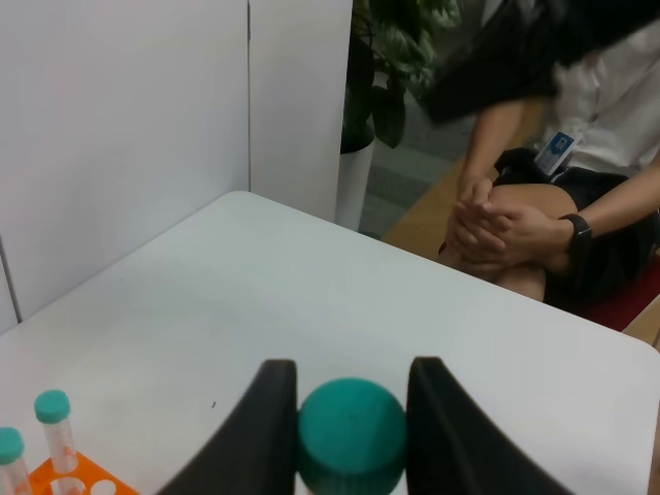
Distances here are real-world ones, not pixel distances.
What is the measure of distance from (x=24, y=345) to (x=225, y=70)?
36.6 centimetres

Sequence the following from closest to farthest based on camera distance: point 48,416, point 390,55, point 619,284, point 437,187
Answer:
point 48,416, point 619,284, point 390,55, point 437,187

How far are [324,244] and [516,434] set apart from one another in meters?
0.32

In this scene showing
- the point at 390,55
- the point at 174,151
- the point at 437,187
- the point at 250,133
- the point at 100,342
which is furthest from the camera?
the point at 437,187

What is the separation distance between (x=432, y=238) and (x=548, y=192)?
28.73 inches

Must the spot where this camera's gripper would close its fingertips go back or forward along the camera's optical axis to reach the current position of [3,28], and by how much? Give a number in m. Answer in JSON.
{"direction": "forward", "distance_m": 0.327}

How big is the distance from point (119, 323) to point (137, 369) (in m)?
0.07

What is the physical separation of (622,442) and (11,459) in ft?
1.59

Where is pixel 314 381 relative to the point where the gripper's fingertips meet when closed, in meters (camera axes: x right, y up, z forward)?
(-0.024, -0.088, 0.443)

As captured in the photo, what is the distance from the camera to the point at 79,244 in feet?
2.00

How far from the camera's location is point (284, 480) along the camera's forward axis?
10.1cm

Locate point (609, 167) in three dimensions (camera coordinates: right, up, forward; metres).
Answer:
(0.475, 0.145, 1.097)

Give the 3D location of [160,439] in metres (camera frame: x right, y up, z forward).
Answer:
(-0.138, -0.148, 0.493)

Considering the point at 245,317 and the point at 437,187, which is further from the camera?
the point at 437,187

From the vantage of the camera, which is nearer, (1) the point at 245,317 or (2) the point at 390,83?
(1) the point at 245,317

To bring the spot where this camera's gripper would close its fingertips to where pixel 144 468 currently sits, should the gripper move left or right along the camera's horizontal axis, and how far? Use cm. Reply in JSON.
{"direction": "left", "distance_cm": 14.6}

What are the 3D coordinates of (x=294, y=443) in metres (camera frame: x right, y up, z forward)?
(-0.008, -0.034, 0.112)

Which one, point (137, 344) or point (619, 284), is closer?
point (137, 344)

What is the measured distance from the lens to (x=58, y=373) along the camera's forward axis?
0.54 metres

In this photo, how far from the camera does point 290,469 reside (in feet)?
0.36

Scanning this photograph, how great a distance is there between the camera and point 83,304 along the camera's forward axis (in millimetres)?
612

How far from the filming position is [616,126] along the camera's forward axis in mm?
1066

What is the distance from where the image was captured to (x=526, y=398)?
58.9cm

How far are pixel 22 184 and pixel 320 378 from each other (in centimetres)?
30.3

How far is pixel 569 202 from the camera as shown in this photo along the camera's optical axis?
1.02m

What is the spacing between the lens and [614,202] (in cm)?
94.5

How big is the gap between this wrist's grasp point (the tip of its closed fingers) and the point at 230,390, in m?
0.44
